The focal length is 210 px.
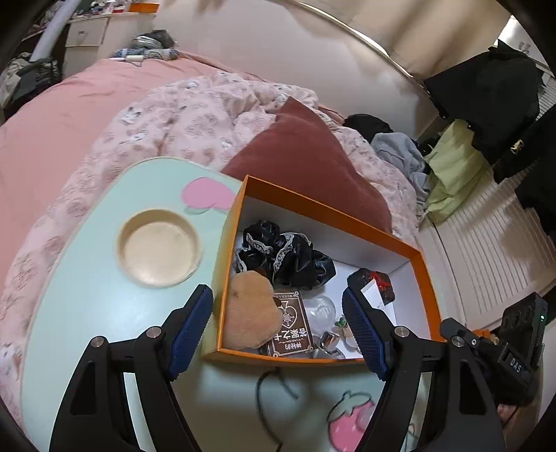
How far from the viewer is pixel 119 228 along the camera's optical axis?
0.503ft

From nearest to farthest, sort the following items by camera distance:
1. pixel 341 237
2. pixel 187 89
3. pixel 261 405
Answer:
pixel 261 405 < pixel 341 237 < pixel 187 89

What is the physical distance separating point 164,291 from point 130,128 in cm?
44.4

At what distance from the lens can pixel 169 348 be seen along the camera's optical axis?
0.06 m

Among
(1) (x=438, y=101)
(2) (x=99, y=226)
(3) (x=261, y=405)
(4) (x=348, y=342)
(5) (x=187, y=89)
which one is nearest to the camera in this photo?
(3) (x=261, y=405)

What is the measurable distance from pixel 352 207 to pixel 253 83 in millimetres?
737

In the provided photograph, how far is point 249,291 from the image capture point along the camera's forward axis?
0.469 feet

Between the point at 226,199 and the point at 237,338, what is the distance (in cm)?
15.5

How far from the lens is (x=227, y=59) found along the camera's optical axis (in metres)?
0.88

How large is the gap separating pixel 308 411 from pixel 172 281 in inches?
6.15

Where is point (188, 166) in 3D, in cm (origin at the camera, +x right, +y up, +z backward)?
(-10.8, 8.1, -23.7)

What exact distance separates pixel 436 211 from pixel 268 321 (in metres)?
0.98

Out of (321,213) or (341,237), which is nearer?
(321,213)

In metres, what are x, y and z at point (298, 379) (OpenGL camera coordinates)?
(0.018, -0.122, -0.148)

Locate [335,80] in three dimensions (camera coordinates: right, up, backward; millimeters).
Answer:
(325, 838, -920)

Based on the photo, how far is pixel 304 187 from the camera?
0.881 ft

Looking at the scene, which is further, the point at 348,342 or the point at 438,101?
the point at 438,101

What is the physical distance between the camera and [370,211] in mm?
303

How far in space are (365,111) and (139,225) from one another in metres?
1.28

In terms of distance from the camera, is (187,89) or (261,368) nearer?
(261,368)

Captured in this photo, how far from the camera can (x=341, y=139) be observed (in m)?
0.76

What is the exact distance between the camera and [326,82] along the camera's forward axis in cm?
93.8

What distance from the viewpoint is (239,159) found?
0.28m
